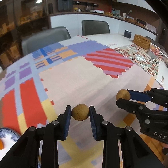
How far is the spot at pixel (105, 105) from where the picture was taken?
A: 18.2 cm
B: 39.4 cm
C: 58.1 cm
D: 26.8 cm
A: 18.2 cm
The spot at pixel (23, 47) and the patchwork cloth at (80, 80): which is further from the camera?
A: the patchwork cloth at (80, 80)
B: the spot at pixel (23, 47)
B: the spot at pixel (23, 47)
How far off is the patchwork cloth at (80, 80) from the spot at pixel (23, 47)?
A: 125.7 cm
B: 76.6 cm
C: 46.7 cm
C: 46.7 cm
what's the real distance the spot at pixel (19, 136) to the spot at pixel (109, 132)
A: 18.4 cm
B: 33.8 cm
A: 18.4 cm
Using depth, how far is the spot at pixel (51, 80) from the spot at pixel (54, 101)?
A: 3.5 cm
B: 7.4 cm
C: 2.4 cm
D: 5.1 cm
B: 7.4 cm
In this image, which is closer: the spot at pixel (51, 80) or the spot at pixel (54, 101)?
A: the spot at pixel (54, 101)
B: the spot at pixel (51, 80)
A: the spot at pixel (54, 101)
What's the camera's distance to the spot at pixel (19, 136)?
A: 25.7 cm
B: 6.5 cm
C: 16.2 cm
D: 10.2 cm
D: 10.2 cm
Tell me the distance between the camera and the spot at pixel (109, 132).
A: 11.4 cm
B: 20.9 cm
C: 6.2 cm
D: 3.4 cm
C: 6.2 cm
